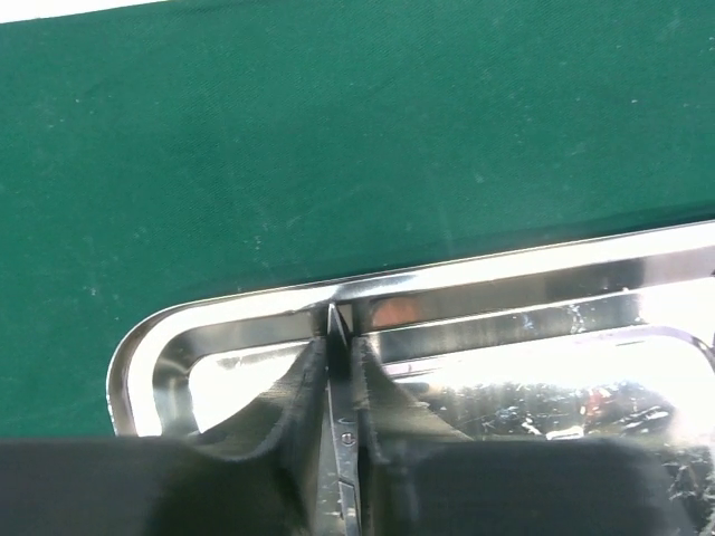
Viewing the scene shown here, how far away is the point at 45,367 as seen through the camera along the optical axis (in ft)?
0.50

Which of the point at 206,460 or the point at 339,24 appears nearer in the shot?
the point at 206,460

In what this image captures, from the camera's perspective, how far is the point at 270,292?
0.463 ft

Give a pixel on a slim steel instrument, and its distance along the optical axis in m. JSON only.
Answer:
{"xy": [336, 385], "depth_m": 0.144}

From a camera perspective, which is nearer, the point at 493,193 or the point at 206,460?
the point at 206,460

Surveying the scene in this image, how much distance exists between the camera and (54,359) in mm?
151

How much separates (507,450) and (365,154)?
0.11 metres

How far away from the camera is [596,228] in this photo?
0.440 feet

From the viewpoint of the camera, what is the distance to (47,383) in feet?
0.50

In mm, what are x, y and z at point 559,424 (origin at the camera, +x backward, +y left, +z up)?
(-145, -65, -51)

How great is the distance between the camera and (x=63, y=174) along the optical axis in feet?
0.45

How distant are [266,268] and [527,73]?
0.10 m

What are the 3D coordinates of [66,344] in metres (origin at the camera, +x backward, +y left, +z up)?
(-0.150, 0.104, -0.025)

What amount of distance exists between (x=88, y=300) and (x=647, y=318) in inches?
7.23

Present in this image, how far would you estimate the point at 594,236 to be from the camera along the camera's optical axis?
0.14 meters

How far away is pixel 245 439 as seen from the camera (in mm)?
69

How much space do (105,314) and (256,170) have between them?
7.2 cm

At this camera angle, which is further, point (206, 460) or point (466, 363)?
point (466, 363)
